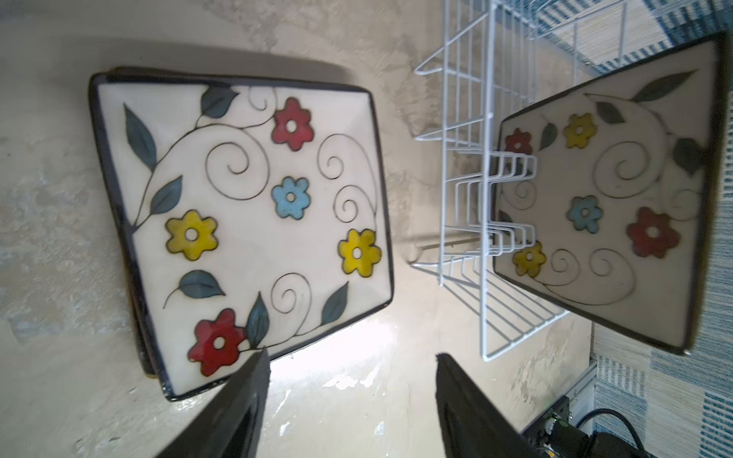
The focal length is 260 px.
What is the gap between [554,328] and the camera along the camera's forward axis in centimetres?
57.7

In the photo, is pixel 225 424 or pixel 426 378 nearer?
pixel 225 424

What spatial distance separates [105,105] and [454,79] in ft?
1.23

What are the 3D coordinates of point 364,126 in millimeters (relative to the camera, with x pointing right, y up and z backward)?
(12, 86, -250)

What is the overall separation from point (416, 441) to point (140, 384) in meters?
0.35

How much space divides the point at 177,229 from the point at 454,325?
0.38 metres

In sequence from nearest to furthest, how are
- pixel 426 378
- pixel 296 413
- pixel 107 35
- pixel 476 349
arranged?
pixel 107 35 < pixel 296 413 < pixel 426 378 < pixel 476 349

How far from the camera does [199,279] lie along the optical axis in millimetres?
191

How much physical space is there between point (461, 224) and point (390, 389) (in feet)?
0.77

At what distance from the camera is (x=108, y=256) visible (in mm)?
183

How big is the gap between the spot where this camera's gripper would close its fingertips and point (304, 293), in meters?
0.14

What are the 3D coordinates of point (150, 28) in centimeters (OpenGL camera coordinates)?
(-14.7, 13.2, -18.7)

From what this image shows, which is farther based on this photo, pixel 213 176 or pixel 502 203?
pixel 502 203

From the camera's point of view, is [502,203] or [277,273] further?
[502,203]

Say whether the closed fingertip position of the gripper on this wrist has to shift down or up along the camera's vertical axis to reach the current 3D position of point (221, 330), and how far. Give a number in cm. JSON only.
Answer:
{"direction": "down", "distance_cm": 2.9}

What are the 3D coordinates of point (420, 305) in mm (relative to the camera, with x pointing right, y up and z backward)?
(93, -108, -348)

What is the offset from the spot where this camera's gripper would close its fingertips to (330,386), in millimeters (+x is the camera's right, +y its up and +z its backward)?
(-23, -120, -189)

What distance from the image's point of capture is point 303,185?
22.6cm

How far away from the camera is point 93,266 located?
180 mm

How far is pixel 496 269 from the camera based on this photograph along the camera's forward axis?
0.38 m

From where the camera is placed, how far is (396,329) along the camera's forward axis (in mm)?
329

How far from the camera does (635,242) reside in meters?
0.22

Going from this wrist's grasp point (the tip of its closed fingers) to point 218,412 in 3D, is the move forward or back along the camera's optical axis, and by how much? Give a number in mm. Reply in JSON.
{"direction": "back", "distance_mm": 31}

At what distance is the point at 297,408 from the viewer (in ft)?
0.87

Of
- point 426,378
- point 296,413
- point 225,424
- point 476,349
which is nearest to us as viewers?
point 225,424

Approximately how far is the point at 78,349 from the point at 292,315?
0.479ft

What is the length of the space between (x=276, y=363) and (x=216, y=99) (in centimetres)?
22.3
